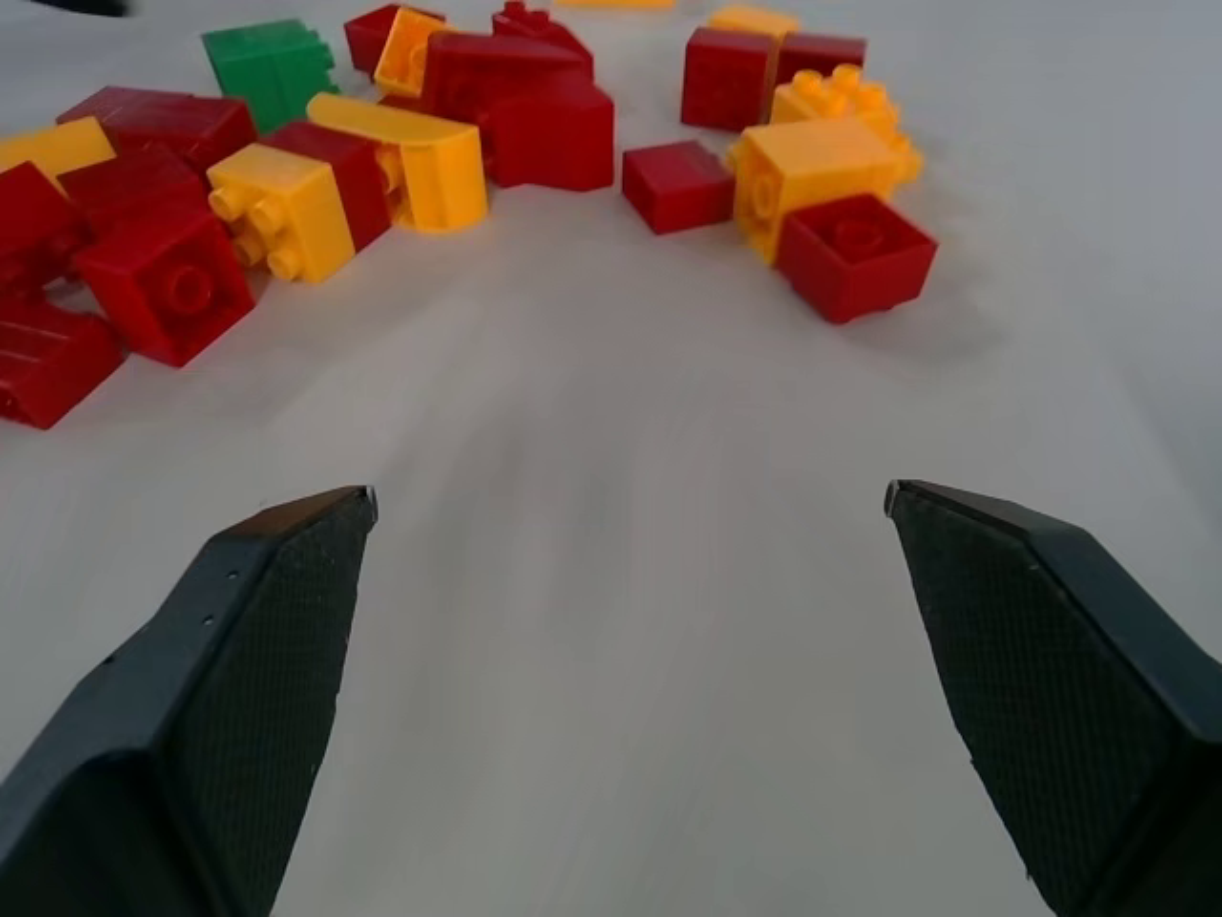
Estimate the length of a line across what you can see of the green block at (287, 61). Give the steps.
Real size ≈ 4.0 cm
Edge pixels: (222, 88), (327, 46)
Apparent size = √((327 - 222)² + (88 - 46)²) = 113 px
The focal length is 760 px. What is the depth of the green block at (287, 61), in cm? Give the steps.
Depth = focal length × real size / apparent size = 760 × 4.0 / 113 = 26.9 cm
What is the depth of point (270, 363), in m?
0.201
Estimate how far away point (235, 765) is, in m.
0.063
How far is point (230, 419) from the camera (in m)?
0.187
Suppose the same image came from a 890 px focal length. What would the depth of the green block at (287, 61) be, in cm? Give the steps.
Depth = focal length × real size / apparent size = 890 × 4.0 / 113 = 31.5 cm
